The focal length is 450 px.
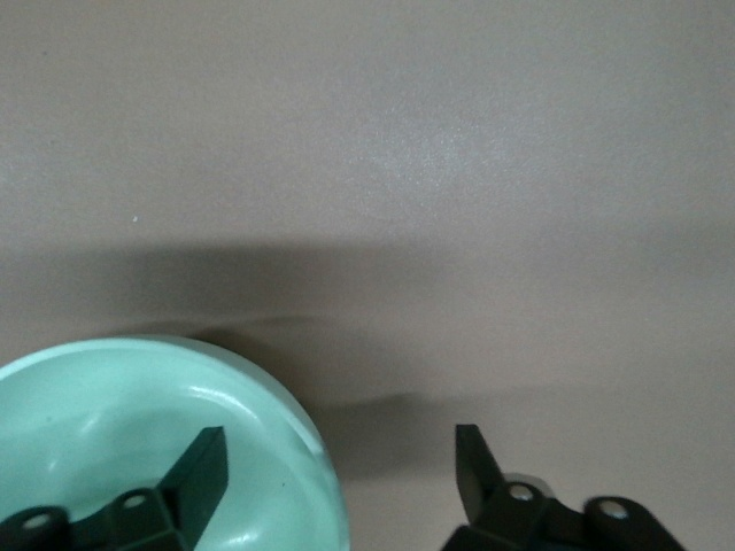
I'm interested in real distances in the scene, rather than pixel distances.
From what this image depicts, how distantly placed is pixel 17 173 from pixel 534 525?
0.206 meters

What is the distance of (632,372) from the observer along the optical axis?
19.0 centimetres

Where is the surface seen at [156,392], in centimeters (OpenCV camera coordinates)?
(-8.5, 4.6, 17.5)

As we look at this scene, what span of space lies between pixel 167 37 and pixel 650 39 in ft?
0.610

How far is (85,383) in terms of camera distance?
6.57 inches

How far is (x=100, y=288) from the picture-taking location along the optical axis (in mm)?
174

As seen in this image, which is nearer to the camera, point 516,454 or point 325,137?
point 325,137

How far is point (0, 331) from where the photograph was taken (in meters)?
0.174

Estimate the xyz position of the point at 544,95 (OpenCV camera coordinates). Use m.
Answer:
(0.069, -0.071, 0.174)

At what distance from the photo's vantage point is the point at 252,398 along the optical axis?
17.4 centimetres

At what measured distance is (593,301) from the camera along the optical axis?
185 millimetres

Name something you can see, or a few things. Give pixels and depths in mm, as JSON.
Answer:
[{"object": "bowl", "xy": [102, 436], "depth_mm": 177}]

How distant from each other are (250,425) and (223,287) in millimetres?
57

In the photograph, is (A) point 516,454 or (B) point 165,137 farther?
(A) point 516,454

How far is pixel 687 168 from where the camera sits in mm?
180

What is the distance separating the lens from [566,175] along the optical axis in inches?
7.01

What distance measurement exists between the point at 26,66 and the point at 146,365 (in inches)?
4.69
